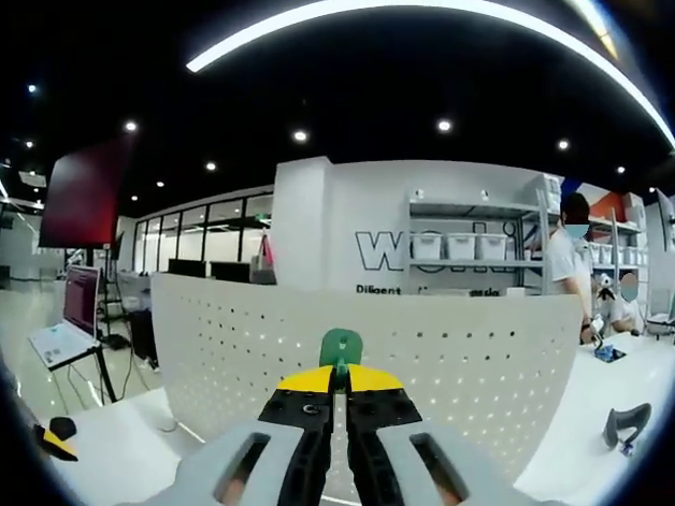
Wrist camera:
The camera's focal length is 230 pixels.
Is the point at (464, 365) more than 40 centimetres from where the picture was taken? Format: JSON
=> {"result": false}
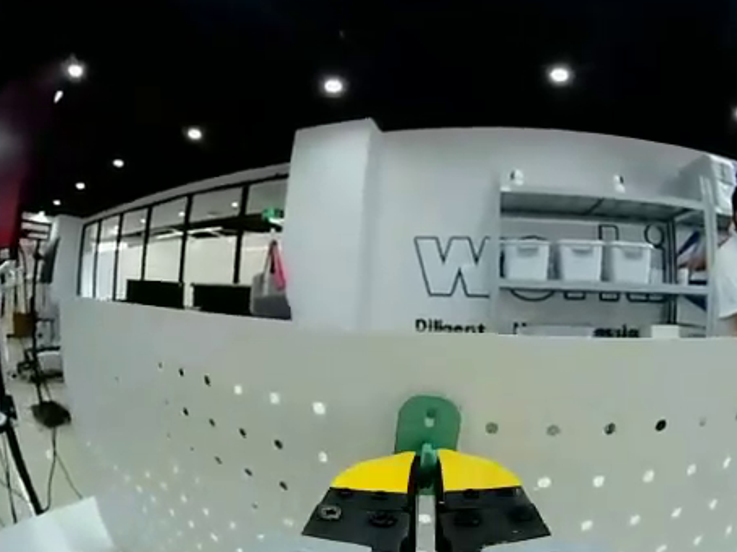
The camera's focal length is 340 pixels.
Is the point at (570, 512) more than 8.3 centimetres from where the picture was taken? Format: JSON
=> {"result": true}
